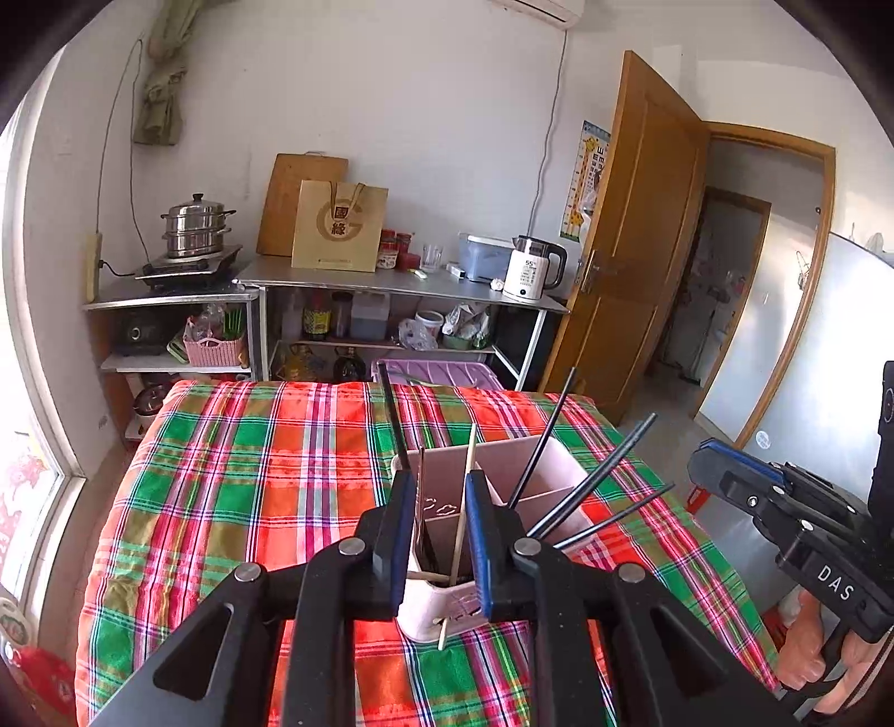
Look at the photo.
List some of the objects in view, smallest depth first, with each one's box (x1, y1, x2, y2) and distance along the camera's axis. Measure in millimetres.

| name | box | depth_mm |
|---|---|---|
| pink plastic basket | [391, 436, 593, 643] | 200 |
| pink plastic basket | [184, 335, 245, 367] | 940 |
| beige paper gift bag | [292, 180, 388, 272] | 1053 |
| wooden cutting board | [256, 154, 348, 258] | 1161 |
| white electric kettle | [503, 236, 567, 301] | 1166 |
| brown wooden door | [541, 51, 709, 423] | 1247 |
| clear plastic storage box | [459, 234, 515, 283] | 1319 |
| clear plastic storage box | [350, 292, 391, 341] | 1382 |
| purple plastic crate | [372, 359, 503, 390] | 1463 |

